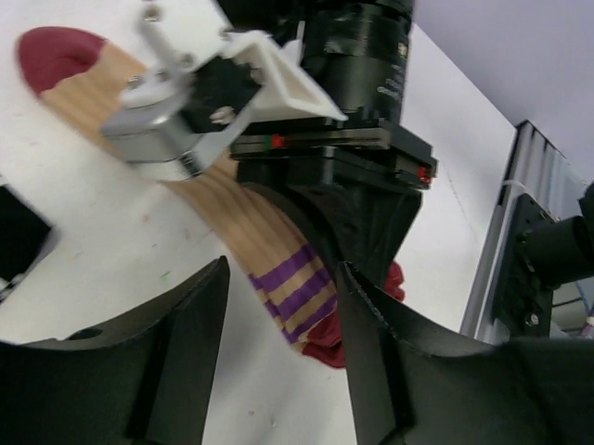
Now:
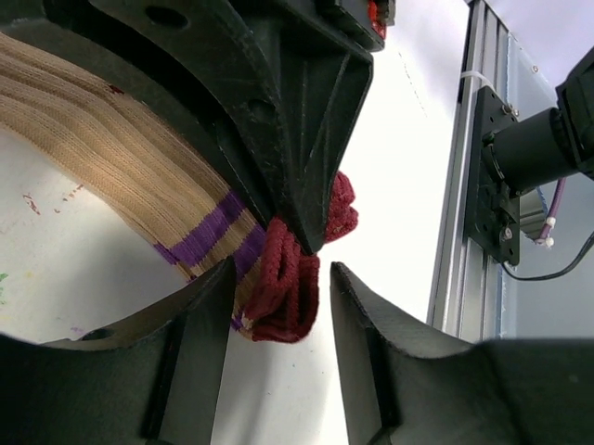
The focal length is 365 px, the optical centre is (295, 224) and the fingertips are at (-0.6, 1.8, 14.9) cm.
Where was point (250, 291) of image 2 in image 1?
[305, 318]
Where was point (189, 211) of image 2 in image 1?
[274, 257]
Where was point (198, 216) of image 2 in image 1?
[278, 260]
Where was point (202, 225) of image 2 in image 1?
[281, 267]
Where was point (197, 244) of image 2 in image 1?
[275, 278]
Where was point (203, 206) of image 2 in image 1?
[283, 255]
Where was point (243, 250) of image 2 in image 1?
[303, 289]
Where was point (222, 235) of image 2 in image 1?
[291, 276]
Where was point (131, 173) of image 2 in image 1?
[243, 229]
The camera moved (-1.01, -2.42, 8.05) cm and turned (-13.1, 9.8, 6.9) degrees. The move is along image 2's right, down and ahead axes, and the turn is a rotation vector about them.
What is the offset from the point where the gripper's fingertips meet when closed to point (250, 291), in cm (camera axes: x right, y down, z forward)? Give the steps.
Same point in image 1: (305, 318)
Lens distortion: small
Without the rotation = (305, 318) rotated by (13.1, -9.8, -6.9) degrees = (249, 235)
Disparity in y = 235 - 291 = -56 px
Pixels from centre = 235 - 224 = 11 px
Depth = (focal length × move down - pixels from centre × move ahead) / disparity = (365 × (-2.42) - 11 × 8.05) / (-56) = (-883.3 - 88.55) / (-56) = -971.85 / (-56) = 17.4 cm
Right of the camera = (x - centre x) × depth / focal length = (250 - 295) × 17.4 / 365 = -2.1 cm
Down from the camera = (y - centre y) × depth / focal length = (291 - 224) × 17.4 / 365 = 3.2 cm
From the fingertips = (right, down, depth) - fingertips = (-2.1, 3.2, 17.4) - (-0.6, 1.8, 14.9) = (-1.5, 1.4, 2.5) cm
If I closed now, would that point be between the fingertips? no
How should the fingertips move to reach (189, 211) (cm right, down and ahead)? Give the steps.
Same point in image 1: (274, 257)
Lens distortion: small
Without the rotation = (274, 257) rotated by (13.1, -9.8, -6.9) degrees = (209, 179)
Disparity in y = 179 - 211 = -32 px
Pixels from centre = 179 - 224 = -45 px
Depth = (focal length × move down - pixels from centre × move ahead) / disparity = (365 × (-2.42) - (-45) × 8.05) / (-32) = (-883.3 - (-362.25)) / (-32) = -521.05 / (-32) = 16.3 cm
Right of the camera = (x - centre x) × depth / focal length = (189 - 295) × 16.3 / 365 = -4.7 cm
Down from the camera = (y - centre y) × depth / focal length = (211 - 224) × 16.3 / 365 = -0.6 cm
From the fingertips = (right, down, depth) - fingertips = (-4.7, -0.6, 16.3) - (-0.6, 1.8, 14.9) = (-4.1, -2.4, 1.4) cm
If I closed now, would that point be between the fingertips? no
